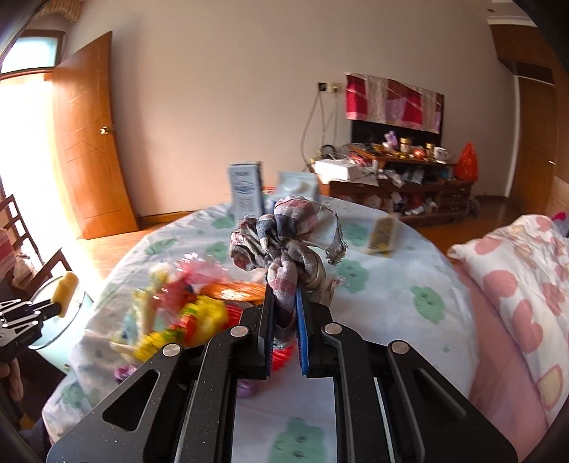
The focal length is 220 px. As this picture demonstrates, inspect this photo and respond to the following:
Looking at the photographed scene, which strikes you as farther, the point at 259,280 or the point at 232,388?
the point at 259,280

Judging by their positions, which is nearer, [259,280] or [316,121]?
[259,280]

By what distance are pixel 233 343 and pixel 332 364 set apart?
34mm

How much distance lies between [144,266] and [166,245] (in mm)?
66

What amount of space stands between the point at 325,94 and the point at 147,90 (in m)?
1.44

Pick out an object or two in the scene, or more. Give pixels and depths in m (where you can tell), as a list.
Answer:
- pink bed [515, 285]
- crumpled plaid cloth [287, 232]: 0.142 m
- small packet [382, 235]: 0.353 m
- sponge [66, 289]
- table [408, 271]: 0.288 m

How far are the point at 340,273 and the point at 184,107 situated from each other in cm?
171.9

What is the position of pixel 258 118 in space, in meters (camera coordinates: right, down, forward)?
(-0.176, -0.879, 1.504)

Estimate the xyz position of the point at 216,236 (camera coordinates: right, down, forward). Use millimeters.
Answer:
(-125, 6, 411)

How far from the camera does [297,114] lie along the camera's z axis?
150.9 cm

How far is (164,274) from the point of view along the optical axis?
23.5cm

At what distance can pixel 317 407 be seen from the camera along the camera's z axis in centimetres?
14.7

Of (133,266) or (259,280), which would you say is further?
(133,266)

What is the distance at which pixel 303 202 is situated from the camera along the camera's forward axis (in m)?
0.15

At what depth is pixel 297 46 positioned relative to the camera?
1.22 meters

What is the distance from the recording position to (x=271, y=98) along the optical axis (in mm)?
1432

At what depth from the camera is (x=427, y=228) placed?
1.54 meters

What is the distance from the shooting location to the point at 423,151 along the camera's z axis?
130.7 centimetres
